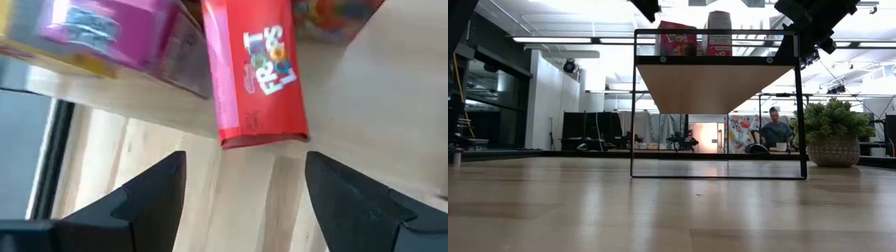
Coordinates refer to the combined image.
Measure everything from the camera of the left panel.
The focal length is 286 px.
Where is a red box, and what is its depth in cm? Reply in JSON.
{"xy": [256, 69], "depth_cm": 11.9}
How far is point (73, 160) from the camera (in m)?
0.449
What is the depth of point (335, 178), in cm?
8.3
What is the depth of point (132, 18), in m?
0.135
